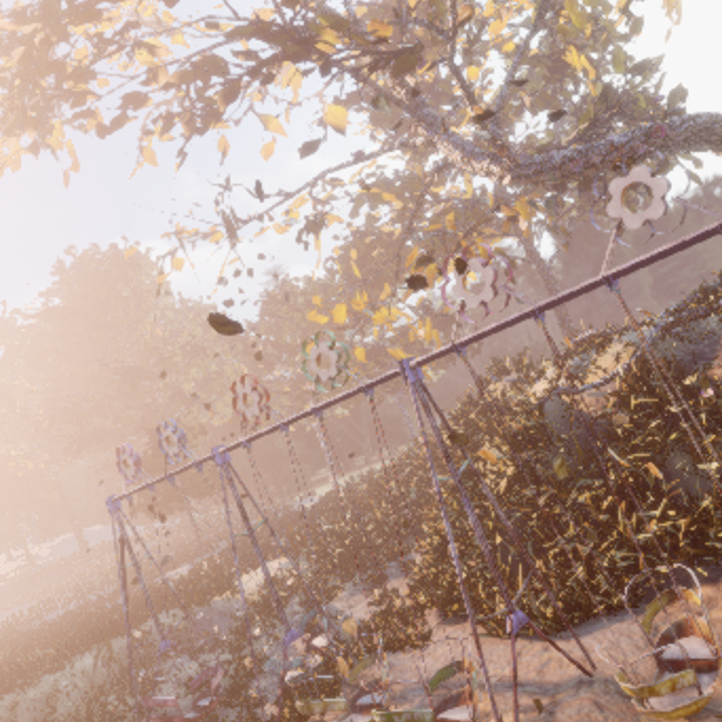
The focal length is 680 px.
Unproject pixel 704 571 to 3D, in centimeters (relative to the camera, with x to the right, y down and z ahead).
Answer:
(670, 419, 1404)

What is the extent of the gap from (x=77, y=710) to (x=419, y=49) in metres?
22.1

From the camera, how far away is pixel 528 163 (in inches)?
818

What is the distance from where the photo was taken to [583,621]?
563 inches

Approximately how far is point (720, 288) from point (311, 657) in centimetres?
1697

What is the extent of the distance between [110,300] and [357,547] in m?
37.8

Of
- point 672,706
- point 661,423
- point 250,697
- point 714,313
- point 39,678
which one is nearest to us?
point 672,706

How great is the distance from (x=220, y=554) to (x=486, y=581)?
973 inches

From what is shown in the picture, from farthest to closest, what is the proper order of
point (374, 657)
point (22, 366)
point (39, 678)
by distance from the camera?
point (22, 366), point (39, 678), point (374, 657)

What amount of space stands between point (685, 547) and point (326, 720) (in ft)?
25.9

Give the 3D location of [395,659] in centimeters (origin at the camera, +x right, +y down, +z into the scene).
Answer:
(75, 717, 1615)

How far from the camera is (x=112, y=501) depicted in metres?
19.1

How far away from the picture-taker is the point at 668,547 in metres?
14.2

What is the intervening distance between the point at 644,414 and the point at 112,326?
163 ft

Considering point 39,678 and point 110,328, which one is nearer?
point 39,678

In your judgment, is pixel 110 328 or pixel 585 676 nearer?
pixel 585 676

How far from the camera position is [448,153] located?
74.4 feet

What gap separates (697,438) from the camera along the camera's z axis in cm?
1538

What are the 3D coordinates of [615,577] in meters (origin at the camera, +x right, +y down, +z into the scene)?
(5.15, 4.49, 14.43)

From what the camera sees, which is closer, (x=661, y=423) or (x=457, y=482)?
(x=457, y=482)

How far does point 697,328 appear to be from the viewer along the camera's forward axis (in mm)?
19103

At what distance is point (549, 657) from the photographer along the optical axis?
13.4 metres

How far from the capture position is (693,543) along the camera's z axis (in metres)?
14.1
